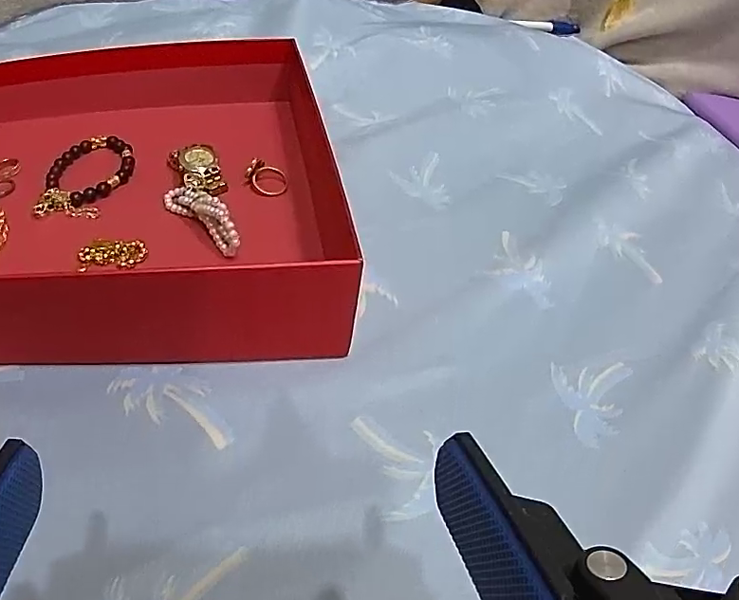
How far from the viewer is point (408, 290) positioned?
27.1 centimetres

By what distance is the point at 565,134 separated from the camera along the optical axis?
0.415 metres

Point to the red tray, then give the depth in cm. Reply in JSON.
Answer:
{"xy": [85, 312], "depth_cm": 19.4}

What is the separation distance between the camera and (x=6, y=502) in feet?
0.281

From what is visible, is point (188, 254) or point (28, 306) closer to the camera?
point (28, 306)

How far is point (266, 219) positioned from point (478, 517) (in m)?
0.225

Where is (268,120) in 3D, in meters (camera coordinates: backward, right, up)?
(-0.375, -0.064, 0.120)

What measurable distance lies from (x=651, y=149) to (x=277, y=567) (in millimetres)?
413

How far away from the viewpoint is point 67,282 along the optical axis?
18.3cm

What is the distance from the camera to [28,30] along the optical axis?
1.486 feet

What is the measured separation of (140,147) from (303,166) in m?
0.104

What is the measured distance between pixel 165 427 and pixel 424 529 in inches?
3.88

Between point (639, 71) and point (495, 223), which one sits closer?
point (495, 223)

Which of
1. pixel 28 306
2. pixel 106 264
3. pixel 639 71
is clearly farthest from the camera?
pixel 639 71

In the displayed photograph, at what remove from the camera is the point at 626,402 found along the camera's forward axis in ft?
0.776

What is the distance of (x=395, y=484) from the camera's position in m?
0.197

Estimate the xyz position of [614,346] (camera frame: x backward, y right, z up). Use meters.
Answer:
(-0.262, 0.117, -0.022)

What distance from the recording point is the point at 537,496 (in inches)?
7.84

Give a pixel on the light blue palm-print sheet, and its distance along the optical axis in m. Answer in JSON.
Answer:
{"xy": [569, 321], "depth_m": 0.270}
